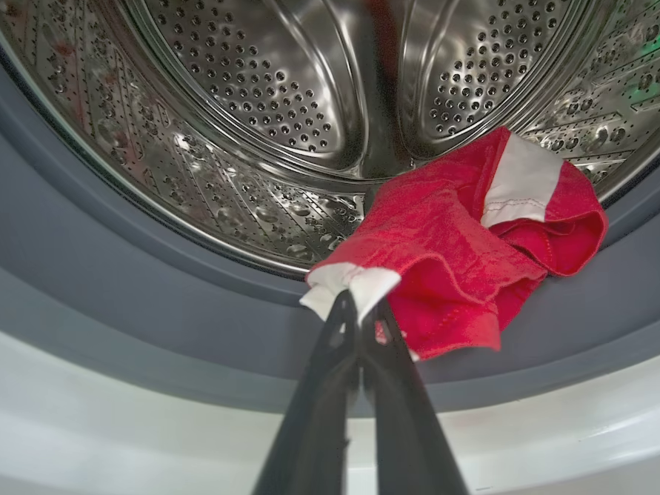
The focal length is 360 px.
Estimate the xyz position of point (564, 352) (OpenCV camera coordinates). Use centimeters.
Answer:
(9.9, 4.5, 14.4)

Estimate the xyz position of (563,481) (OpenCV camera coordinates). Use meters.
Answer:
(0.117, 0.118, 0.171)

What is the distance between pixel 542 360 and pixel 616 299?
0.134 feet

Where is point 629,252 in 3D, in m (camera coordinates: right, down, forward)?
(0.132, 0.003, 0.145)

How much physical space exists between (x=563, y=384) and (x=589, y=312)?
0.108 feet

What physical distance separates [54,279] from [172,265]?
0.158 ft

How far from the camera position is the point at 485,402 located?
0.506 feet

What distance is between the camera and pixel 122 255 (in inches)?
6.00

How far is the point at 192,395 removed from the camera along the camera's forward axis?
13.5 cm

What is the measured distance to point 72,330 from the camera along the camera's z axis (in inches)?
4.72

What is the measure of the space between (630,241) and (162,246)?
206 mm

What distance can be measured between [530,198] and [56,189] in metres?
0.199

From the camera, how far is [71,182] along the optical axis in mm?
149

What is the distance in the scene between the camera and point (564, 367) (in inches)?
5.57

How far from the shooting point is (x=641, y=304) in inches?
5.23

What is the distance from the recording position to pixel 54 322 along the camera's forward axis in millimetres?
116

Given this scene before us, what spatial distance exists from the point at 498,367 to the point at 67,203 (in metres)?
0.185

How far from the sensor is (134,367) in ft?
0.419
